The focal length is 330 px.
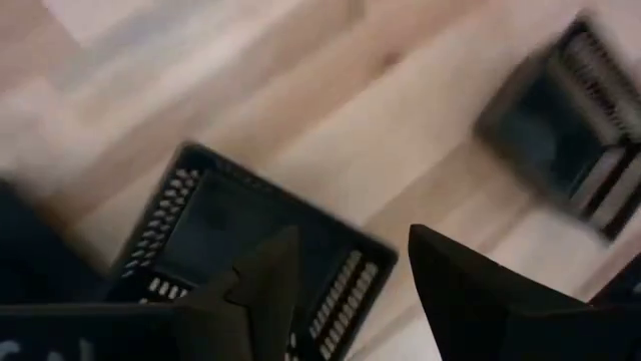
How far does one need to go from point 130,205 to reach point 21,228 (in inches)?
2.72

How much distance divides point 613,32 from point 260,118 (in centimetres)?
36.5

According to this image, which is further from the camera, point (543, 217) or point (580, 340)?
point (543, 217)

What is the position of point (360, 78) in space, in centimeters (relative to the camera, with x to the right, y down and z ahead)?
(3.2, -9.2, 28.6)

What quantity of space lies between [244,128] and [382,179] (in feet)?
0.432

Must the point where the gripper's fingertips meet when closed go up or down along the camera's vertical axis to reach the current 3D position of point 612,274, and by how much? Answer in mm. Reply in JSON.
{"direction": "down", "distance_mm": 86}

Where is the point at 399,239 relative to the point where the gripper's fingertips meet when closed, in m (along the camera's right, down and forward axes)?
(0.064, 0.035, 0.206)

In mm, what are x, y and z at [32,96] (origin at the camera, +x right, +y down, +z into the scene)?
(-217, -65, 239)

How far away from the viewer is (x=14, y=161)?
242 millimetres

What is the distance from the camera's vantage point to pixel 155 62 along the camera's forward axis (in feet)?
0.829

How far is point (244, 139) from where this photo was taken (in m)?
0.274

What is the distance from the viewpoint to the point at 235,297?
61 mm

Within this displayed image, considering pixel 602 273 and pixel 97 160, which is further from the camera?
pixel 602 273

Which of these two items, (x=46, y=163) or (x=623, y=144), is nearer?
(x=46, y=163)

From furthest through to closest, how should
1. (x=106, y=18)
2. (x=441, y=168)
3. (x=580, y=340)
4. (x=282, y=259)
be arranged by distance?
(x=441, y=168), (x=106, y=18), (x=282, y=259), (x=580, y=340)

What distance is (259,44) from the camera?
0.266 meters

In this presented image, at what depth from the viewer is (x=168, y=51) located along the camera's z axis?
25.4cm

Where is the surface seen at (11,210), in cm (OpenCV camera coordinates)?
(-22.2, 1.9, 22.9)

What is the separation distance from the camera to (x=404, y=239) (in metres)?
0.316

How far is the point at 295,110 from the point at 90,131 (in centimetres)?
16.2

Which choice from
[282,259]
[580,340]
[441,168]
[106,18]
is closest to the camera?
[580,340]

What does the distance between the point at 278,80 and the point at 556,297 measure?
0.828ft

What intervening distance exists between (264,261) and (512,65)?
33.1 cm

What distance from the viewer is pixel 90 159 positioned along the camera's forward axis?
9.93 inches

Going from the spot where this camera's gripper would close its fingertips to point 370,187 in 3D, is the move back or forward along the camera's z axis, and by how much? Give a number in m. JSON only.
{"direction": "forward", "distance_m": 0.192}

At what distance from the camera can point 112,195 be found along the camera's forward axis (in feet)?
0.849

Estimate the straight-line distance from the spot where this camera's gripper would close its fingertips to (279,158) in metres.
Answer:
0.183
